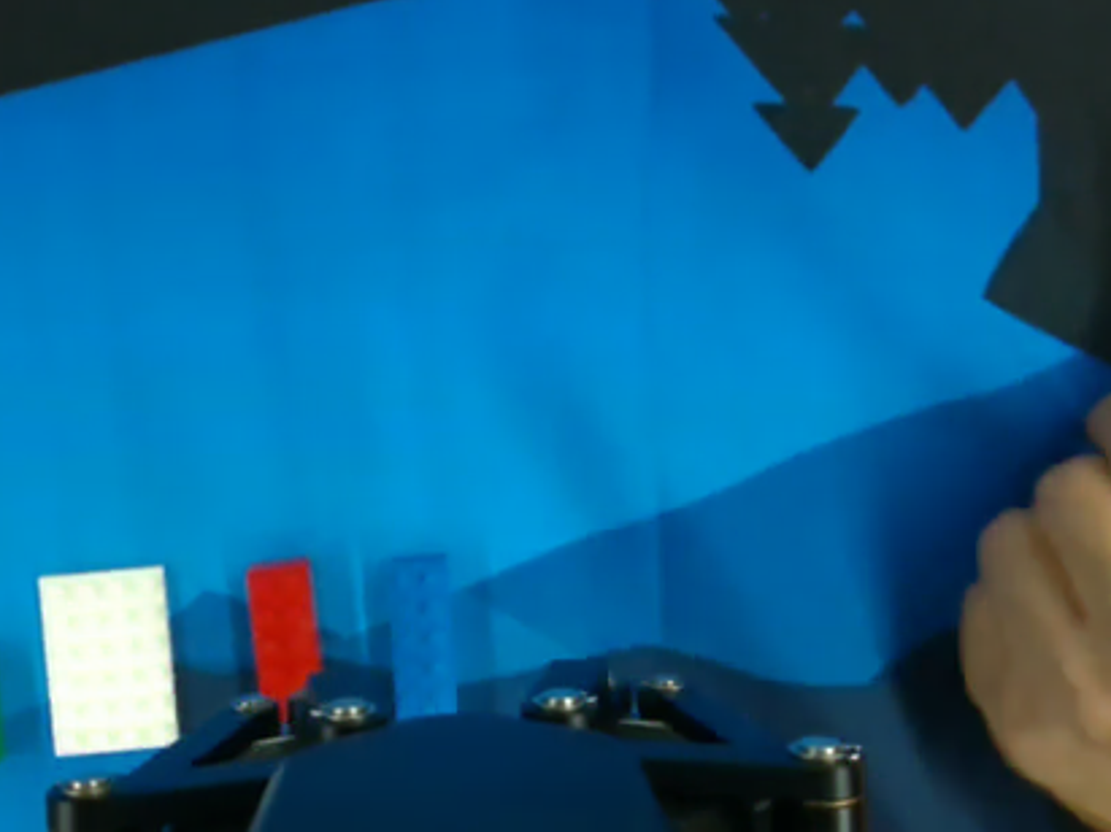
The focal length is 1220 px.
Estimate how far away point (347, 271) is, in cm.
32.2
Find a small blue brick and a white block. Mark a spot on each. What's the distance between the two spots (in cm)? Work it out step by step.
Small blue brick: at (423, 638), depth: about 32.0 cm
White block: at (106, 606), depth: about 32.3 cm
Difference across the image: about 8.4 cm
Depth difference = 32.3 - 32.0 = 0.3 cm
Straight-line distance = sqrt(difference across the image^2 + depth difference^2) = sqrt(8.4^2 + 0.3^2) = 8.4 cm
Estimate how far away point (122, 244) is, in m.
0.321
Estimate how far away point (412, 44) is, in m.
0.318
